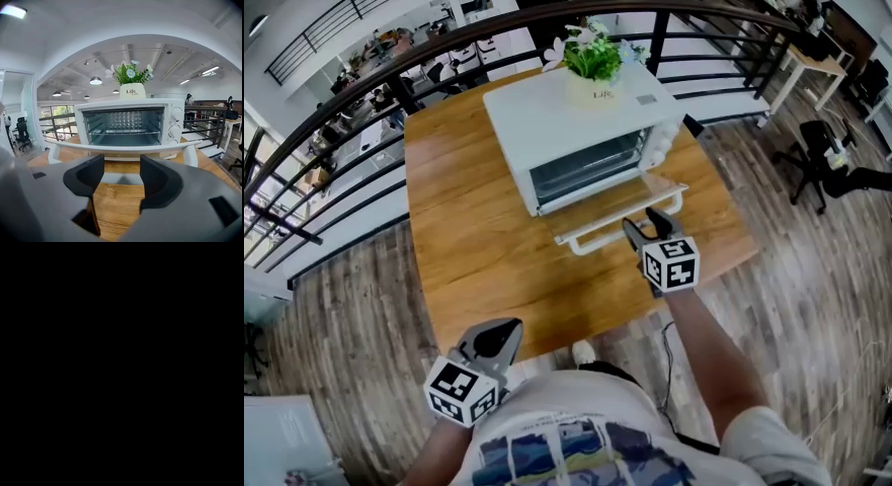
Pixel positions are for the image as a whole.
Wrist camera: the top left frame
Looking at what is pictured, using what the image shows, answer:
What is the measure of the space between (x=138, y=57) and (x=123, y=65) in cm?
414.1

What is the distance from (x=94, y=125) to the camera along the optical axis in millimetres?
377

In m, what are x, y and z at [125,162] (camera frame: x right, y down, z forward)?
(0.018, 0.196, 0.311)

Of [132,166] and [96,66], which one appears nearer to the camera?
[132,166]

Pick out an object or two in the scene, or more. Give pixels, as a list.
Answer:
- white bar handle (124, 149)

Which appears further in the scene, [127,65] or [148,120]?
[148,120]

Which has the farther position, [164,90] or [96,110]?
[164,90]

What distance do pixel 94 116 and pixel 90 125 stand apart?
0.205 feet

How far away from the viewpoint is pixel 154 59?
2951 mm

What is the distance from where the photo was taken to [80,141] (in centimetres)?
53.8

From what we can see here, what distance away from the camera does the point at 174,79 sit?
4.380m

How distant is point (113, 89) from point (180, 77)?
537.4 centimetres

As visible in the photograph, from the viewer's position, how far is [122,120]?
0.505 meters

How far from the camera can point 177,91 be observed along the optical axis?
15.240ft

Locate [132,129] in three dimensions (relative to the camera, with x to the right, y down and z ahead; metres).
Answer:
(0.082, 0.059, 0.503)

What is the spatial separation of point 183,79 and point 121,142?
698.0 cm

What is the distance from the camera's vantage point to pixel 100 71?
389.6 cm

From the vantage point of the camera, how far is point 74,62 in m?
2.534
